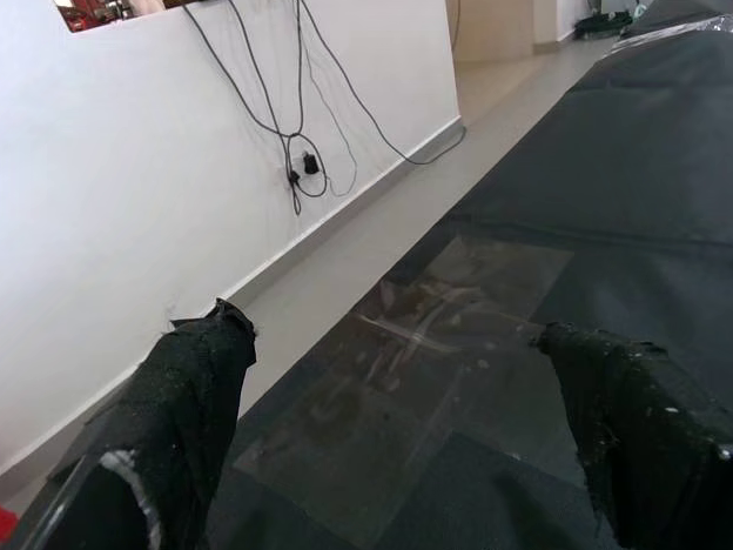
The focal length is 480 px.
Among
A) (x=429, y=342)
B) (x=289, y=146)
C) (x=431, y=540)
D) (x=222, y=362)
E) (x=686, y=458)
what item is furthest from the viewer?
(x=289, y=146)

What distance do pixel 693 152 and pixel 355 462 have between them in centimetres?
25.6

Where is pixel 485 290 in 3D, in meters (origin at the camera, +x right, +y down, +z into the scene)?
(0.056, 0.008, 0.223)

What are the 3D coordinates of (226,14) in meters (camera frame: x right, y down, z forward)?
(-0.411, -0.760, 1.379)

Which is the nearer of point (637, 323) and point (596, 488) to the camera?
point (596, 488)

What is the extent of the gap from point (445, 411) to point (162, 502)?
12.5 centimetres

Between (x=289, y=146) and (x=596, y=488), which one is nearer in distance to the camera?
(x=596, y=488)

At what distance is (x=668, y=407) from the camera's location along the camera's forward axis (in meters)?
0.065

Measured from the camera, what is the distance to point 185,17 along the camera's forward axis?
4.254ft

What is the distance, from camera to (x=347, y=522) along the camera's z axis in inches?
5.80

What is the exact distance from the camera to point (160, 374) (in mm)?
71

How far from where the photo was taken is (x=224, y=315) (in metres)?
0.098

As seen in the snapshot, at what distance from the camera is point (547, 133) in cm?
33.5

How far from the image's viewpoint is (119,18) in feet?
3.928

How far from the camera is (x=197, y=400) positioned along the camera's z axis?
0.237 feet

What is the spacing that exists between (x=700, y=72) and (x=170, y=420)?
1.417ft

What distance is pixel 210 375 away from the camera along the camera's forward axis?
0.078m

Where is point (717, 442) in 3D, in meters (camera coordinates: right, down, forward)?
(0.043, 0.021, 0.058)

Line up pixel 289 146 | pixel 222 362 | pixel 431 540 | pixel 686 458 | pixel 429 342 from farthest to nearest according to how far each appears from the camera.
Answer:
pixel 289 146 > pixel 429 342 > pixel 431 540 > pixel 222 362 > pixel 686 458

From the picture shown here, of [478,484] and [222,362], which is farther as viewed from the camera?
[478,484]

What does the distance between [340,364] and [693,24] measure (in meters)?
0.478

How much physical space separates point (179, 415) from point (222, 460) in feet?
0.083

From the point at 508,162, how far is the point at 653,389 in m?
0.270
